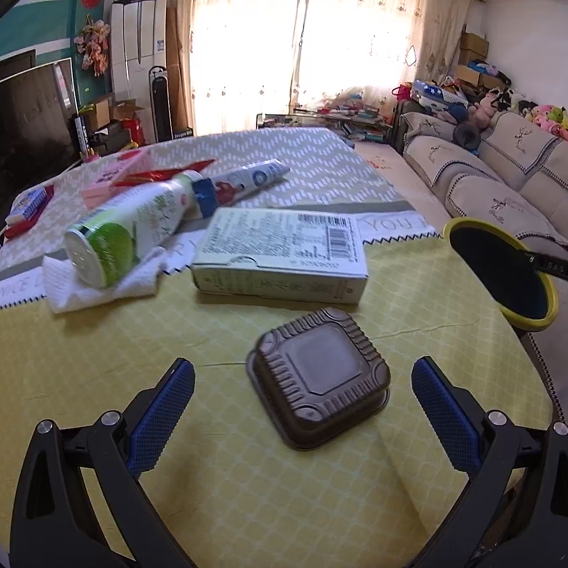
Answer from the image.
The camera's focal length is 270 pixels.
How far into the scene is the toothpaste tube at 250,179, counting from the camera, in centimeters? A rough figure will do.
27
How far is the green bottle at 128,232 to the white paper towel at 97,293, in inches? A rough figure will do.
2
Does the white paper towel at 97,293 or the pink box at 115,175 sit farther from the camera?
pink box
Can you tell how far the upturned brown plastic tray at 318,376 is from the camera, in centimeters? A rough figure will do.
12
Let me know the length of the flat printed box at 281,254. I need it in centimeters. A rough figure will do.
11
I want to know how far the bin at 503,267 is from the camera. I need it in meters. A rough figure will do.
0.40
